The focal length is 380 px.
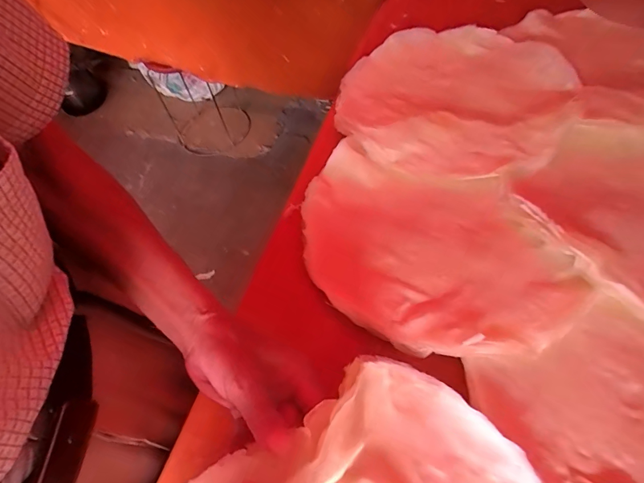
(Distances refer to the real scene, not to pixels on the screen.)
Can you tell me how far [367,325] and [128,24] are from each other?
53.83 inches

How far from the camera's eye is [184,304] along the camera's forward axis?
312 millimetres

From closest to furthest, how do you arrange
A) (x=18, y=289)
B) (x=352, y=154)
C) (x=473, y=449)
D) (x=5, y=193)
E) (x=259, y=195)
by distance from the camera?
(x=5, y=193), (x=18, y=289), (x=473, y=449), (x=352, y=154), (x=259, y=195)

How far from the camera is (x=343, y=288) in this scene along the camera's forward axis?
42.9cm

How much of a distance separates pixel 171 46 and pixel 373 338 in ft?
4.225

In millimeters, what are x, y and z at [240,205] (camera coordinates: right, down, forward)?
(-333, -148, 1548)

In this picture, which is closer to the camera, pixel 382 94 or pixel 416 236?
pixel 416 236

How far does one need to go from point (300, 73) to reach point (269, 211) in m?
0.534

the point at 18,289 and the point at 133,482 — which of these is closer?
the point at 18,289

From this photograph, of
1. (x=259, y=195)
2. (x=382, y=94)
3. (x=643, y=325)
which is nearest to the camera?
(x=643, y=325)

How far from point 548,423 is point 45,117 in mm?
499

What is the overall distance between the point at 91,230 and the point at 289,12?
3.345 feet

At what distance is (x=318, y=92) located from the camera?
120.6 centimetres

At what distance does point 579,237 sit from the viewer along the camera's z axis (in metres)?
0.423

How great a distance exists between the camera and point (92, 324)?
0.315 m

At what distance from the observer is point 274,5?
1.116 metres

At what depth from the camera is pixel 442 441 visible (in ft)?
1.150

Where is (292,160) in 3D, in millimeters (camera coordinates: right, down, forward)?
(-120, -325, 1519)

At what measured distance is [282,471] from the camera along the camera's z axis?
25.2 cm

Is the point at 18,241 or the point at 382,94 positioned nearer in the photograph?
the point at 18,241

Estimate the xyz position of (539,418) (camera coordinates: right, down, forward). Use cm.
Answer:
(20.3, 16.6, 35.3)

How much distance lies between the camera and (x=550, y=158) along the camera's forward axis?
51.2 cm

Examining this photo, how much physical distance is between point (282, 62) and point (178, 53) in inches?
15.08
